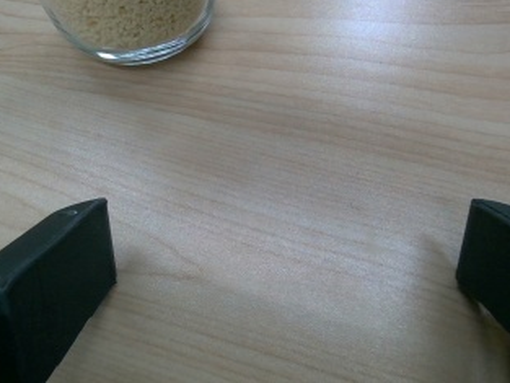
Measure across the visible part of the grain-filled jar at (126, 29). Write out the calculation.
Physical size ≈ 4.8 cm
Endpoints: (57, 29), (206, 29)
Size in the image = 206 - 57 = 149 px
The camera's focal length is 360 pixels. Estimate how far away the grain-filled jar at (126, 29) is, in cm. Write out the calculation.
Depth = focal length × physical size / size in the image = 360 × 4.8 / 149 = 11.6 cm
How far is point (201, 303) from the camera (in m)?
0.093
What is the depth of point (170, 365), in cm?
8.6
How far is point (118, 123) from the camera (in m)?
0.119
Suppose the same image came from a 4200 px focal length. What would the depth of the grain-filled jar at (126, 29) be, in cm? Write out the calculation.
Depth = focal length × physical size / size in the image = 4200 × 4.8 / 149 = 135.3 cm
